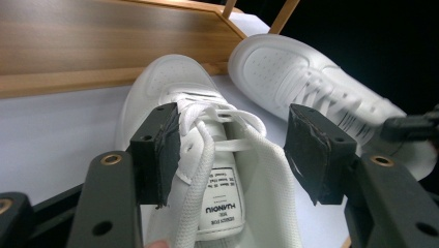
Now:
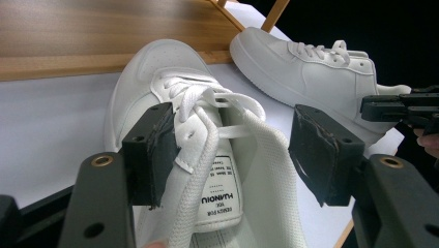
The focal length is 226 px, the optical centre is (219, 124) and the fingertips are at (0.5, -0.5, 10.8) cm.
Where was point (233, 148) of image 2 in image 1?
[236, 160]
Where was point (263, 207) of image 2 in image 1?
[264, 216]
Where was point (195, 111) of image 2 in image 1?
[195, 124]
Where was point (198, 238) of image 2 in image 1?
[203, 245]
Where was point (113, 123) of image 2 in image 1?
[124, 136]
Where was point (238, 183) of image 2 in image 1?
[240, 193]
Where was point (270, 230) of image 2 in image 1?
[271, 239]
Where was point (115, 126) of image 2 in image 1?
[126, 139]
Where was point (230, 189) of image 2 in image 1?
[233, 199]
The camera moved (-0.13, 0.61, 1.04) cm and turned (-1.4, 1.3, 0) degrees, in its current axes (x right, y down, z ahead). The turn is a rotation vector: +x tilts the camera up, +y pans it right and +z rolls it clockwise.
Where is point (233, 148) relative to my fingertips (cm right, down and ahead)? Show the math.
Match in image 1: (236, 160)
Lens distortion: small
Corrected for the turn = (236, 160) rotated by (1.4, -1.3, 0) degrees = (231, 154)
Shift in y = 154 - 148 = 6 px, too small to triangulate
Estimated depth ≈ 17.0 cm
Right of the camera = (x - centre x) × depth / focal length = (233 - 219) × 17.0 / 226 = 1.1 cm
Down from the camera = (y - centre y) × depth / focal length = (148 - 124) × 17.0 / 226 = 1.8 cm
Offset = (right, down, depth) - fingertips = (1.1, 1.8, 17.0) - (0.5, -0.5, 10.8) = (0.6, 2.3, 6.2) cm
If I closed now, would that point be between the fingertips? no
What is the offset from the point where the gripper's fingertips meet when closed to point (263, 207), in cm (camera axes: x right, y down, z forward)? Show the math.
Match in image 1: (264, 216)
Lens distortion: small
Corrected for the turn = (264, 216) rotated by (1.4, -1.3, 0) degrees = (258, 209)
Shift in x = 258 - 263 = -5 px, too small to triangulate
Estimated depth ≈ 14.1 cm
Right of the camera = (x - centre x) × depth / focal length = (263 - 219) × 14.1 / 226 = 2.7 cm
Down from the camera = (y - centre y) × depth / focal length = (207 - 124) × 14.1 / 226 = 5.2 cm
Offset = (right, down, depth) - fingertips = (2.7, 5.2, 14.1) - (0.5, -0.5, 10.8) = (2.2, 5.7, 3.3) cm
If I closed now, would that point be between the fingertips? no
